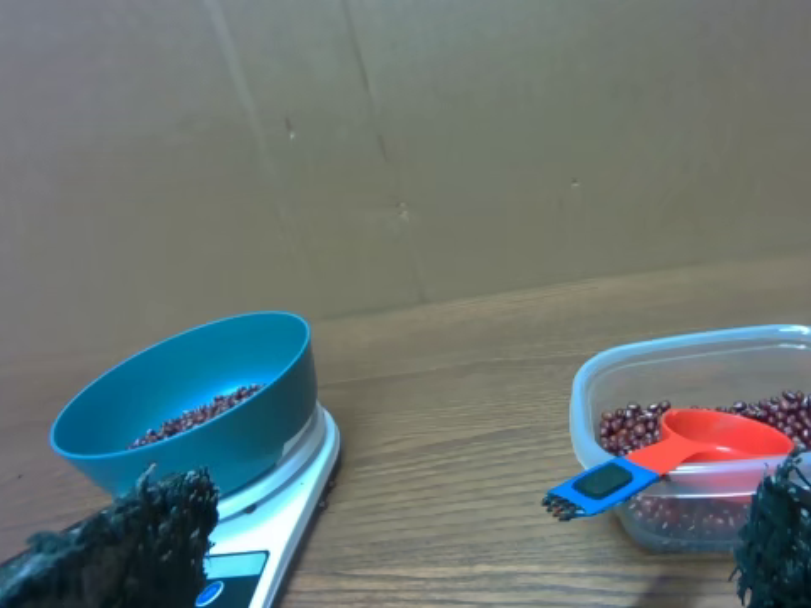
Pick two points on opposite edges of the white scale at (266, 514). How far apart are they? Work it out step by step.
Real size ≈ 5.1 cm
Opposite edges: (235, 493), (306, 530)
Size in the image = sqrt((306 - 235)^2 + (530 - 493)^2) = 80 px
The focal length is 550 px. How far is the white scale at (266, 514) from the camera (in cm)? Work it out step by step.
Depth = focal length * real size / size in the image = 550 * 5.1 / 80 = 35.1 cm
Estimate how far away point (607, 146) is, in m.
0.561
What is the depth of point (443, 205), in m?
0.608
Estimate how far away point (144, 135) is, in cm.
61.5
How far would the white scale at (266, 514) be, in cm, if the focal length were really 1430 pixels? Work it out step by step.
Depth = focal length * real size / size in the image = 1430 * 5.1 / 80 = 91.2 cm
